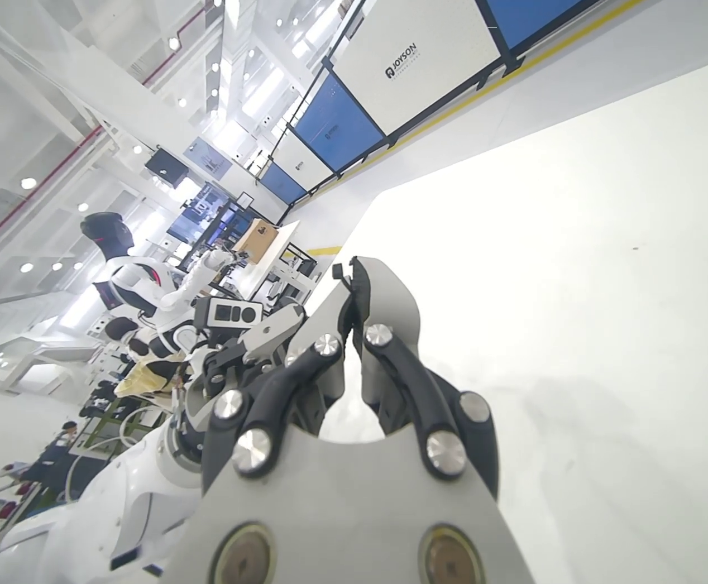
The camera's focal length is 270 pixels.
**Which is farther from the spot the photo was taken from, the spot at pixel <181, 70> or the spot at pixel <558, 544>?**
The spot at pixel <181, 70>.

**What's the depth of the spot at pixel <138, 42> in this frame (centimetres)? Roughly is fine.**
418 cm.

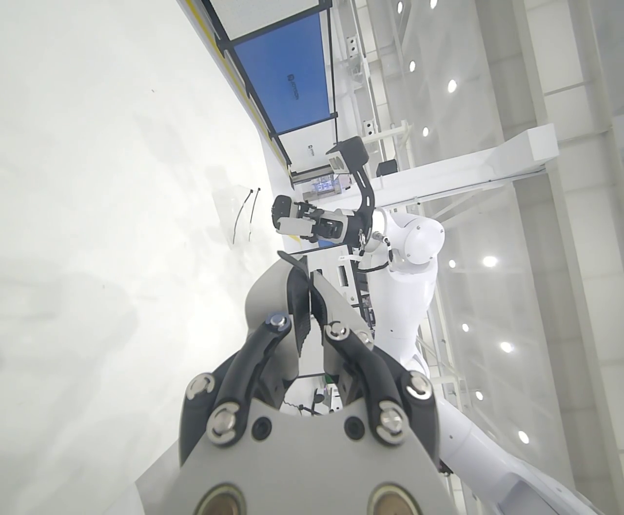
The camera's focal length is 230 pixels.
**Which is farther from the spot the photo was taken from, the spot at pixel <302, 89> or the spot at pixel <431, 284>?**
The spot at pixel <302, 89>.

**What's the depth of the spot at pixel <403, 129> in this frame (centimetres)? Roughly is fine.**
456 cm.

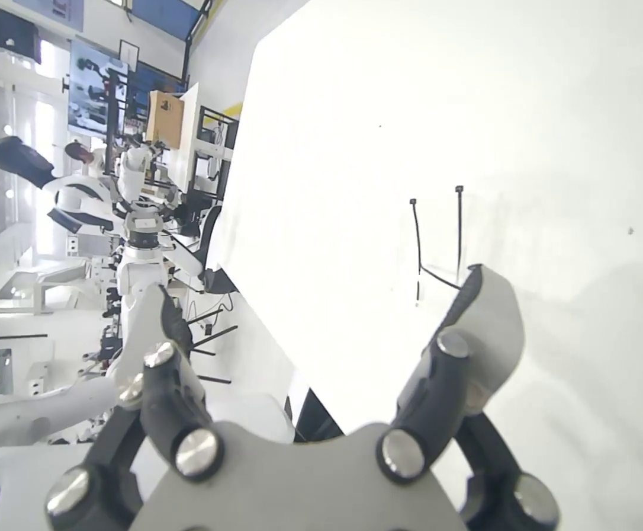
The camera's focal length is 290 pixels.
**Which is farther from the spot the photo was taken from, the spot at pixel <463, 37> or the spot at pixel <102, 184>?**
The spot at pixel <102, 184>.

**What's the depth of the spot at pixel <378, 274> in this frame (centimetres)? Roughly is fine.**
31 cm.

